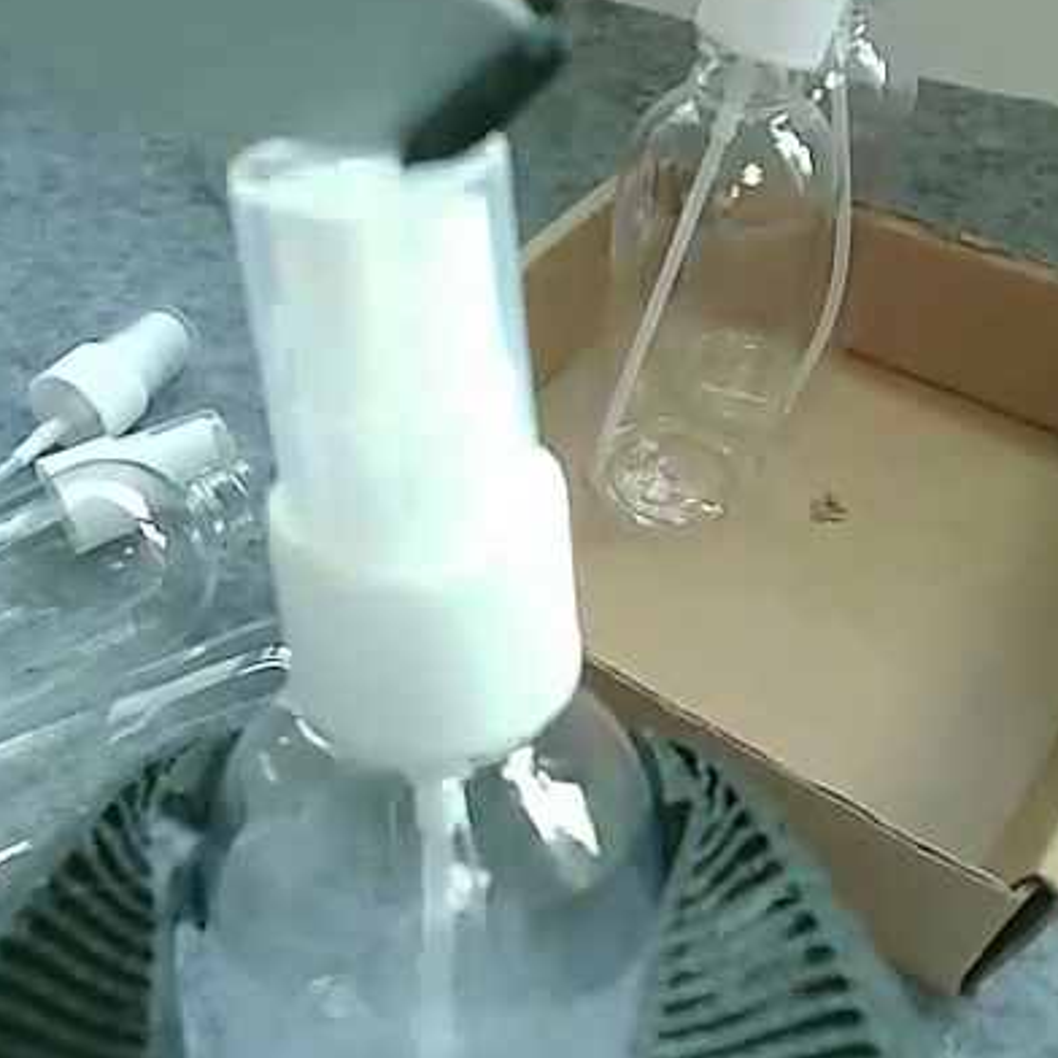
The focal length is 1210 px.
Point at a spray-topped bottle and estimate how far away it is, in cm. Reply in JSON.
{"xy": [721, 306], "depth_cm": 23.7}
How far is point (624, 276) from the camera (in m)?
0.246
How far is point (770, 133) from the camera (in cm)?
21.3
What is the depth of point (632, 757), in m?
0.112
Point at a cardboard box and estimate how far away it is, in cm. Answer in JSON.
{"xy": [932, 630], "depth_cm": 25.4}
